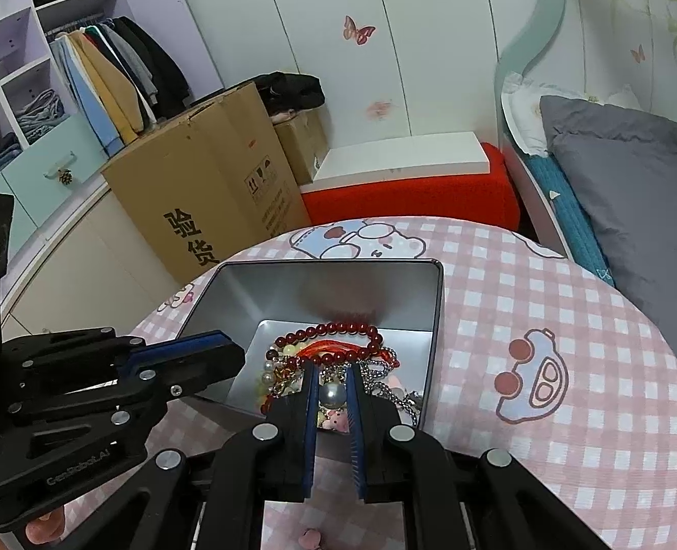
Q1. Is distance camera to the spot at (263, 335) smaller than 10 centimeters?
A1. no

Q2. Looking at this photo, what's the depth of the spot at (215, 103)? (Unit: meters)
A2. 0.644 meters

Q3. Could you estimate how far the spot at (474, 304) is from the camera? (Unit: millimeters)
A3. 204 millimeters

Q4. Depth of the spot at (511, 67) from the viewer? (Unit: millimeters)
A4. 861 millimeters

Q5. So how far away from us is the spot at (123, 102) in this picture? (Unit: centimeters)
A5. 77.6 centimeters

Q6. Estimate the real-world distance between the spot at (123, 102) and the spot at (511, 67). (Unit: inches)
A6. 54.8 inches

